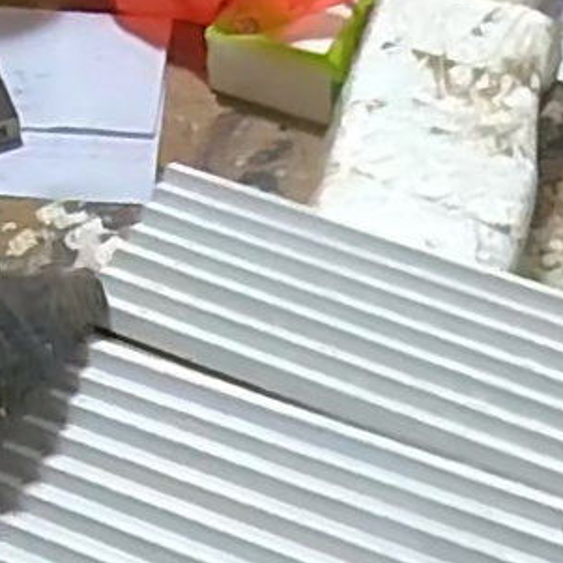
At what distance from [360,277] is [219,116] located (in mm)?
247

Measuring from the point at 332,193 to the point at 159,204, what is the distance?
0.10m

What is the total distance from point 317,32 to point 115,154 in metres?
0.16

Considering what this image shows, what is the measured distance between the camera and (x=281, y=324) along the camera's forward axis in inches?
21.35

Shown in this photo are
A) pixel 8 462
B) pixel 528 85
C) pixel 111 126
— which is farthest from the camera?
pixel 111 126

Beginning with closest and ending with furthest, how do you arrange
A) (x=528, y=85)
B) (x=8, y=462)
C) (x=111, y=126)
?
(x=8, y=462)
(x=528, y=85)
(x=111, y=126)

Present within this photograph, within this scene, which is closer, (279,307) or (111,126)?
(279,307)

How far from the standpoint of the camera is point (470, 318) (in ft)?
1.79

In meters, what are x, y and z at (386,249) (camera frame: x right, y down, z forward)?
(0.054, -0.017, 0.570)

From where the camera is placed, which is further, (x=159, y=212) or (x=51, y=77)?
(x=51, y=77)

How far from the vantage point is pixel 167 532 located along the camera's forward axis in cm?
47.8

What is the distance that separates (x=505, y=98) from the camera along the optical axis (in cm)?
64.4

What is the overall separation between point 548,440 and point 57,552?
22.7 cm

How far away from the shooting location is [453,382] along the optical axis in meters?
0.53

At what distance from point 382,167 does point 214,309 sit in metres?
0.14

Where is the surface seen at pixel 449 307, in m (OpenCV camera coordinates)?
(0.083, 0.012, 0.550)

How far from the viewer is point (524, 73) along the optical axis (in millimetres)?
658

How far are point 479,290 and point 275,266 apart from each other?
0.10 m

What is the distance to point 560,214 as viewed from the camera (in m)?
0.73

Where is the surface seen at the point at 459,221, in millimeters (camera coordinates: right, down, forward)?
(94, -33, 585)

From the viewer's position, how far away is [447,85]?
65.0 cm

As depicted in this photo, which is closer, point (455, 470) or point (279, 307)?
point (455, 470)

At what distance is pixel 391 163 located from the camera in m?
0.61
